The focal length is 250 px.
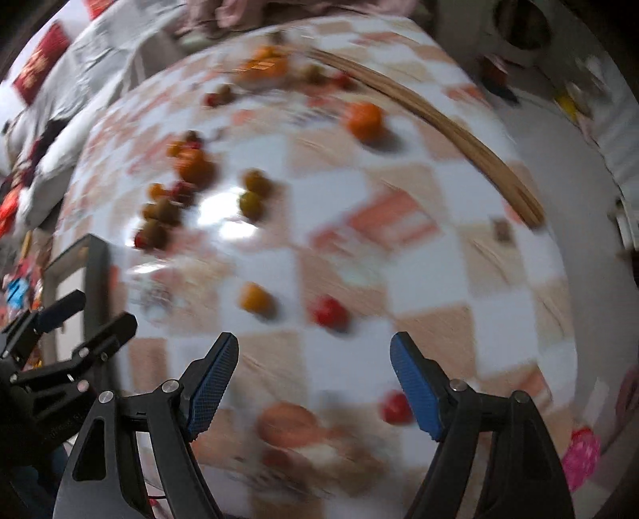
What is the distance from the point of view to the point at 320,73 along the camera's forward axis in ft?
0.73

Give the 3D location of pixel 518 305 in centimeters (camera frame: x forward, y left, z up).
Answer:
(14.9, -16.9, -2.7)

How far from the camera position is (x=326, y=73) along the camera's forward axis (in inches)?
9.37

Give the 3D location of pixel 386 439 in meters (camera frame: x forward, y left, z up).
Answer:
(0.148, -0.055, -0.125)

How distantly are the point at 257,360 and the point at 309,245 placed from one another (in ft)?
0.32

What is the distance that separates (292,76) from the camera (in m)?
0.23

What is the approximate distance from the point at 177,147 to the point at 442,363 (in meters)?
0.34

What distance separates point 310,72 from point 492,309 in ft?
1.01

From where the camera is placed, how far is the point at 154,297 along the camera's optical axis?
0.677ft

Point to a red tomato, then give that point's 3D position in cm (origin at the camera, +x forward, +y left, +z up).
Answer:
[329,313], at (16.1, -1.0, -2.8)

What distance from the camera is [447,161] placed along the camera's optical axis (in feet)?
0.61

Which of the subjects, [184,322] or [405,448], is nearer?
[405,448]

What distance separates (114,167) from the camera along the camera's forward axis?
0.28 m

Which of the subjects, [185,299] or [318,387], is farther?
[185,299]

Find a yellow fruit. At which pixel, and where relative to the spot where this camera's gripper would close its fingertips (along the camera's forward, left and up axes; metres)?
(255, 300), offset (0.043, 0.042, 0.017)

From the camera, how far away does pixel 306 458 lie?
0.501 feet

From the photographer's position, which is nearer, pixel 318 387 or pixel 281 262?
pixel 318 387

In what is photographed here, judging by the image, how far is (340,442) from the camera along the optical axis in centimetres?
15.3

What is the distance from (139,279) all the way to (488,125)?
1.371 ft
